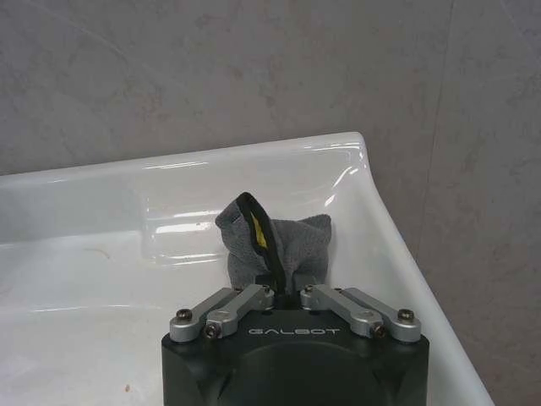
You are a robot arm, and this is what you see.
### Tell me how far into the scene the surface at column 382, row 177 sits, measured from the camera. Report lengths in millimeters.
Somewhere near 353mm.

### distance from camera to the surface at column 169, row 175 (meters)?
It's roughly 0.318m from the lens.

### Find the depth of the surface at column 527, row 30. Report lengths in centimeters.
28.0cm, roughly.

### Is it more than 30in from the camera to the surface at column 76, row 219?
No.

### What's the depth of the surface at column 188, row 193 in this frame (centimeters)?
Its depth is about 31.6cm.

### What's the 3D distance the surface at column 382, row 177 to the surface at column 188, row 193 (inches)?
It's about 8.0in.

